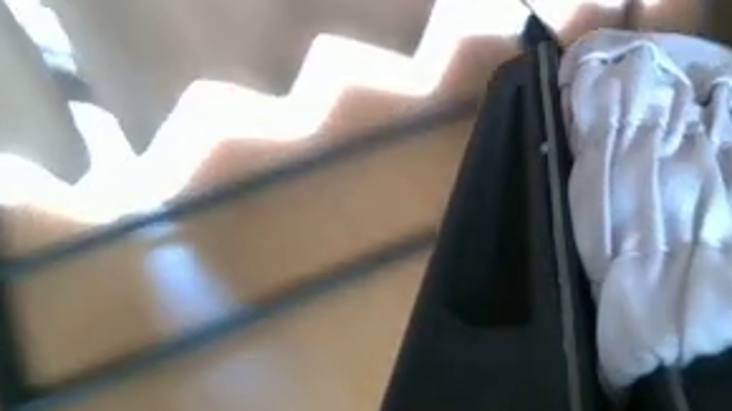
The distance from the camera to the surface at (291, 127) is 109.6 centimetres.
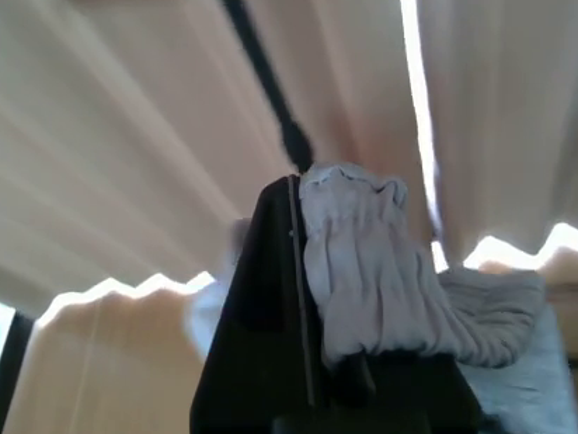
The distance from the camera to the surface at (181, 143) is 78.9 centimetres.
